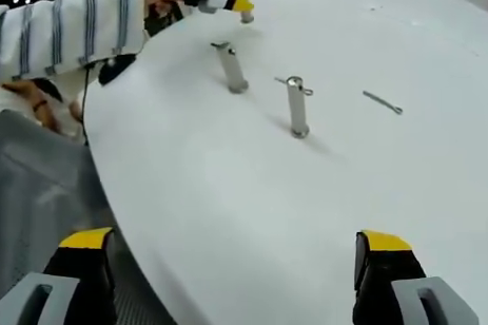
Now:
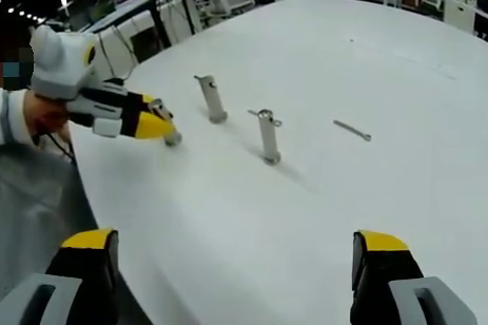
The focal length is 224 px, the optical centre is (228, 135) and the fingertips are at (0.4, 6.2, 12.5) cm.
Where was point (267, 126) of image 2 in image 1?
[296, 95]
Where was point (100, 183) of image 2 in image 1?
[114, 163]
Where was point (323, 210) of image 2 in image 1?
[354, 190]
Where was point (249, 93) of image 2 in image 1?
[269, 61]
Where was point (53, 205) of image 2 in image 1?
[70, 186]
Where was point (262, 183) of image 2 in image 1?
[288, 158]
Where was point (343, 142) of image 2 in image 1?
[373, 115]
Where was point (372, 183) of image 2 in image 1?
[404, 161]
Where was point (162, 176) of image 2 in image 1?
[180, 150]
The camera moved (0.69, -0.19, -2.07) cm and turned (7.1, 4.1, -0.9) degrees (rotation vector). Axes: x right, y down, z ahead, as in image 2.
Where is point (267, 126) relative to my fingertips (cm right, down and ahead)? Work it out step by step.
Same point in image 1: (296, 95)
Lens distortion: too large to triangulate
Depth: about 20.3 cm
Right of the camera = (x - centre x) * depth / focal length = (267 - 228) * 20.3 / 224 = 3.5 cm
Down from the camera = (y - centre y) * depth / focal length = (126 - 135) * 20.3 / 224 = -0.8 cm
From the fingertips = (right, down, depth) - fingertips = (3.5, -0.8, 20.3) - (0.4, 6.2, 12.5) = (3.1, -7.0, 7.8) cm
Between the fingers? no
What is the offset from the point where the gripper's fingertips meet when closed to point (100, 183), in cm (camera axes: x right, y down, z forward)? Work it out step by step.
Same point in image 1: (114, 163)
Lens distortion: too large to triangulate
Depth: about 27.4 cm
Right of the camera: about -18.0 cm
Down from the camera: about 6.6 cm
From the fingertips = (right, down, depth) - fingertips = (-18.0, 6.6, 27.4) - (0.4, 6.2, 12.5) = (-18.4, 0.4, 14.9) cm
Between the fingers? no
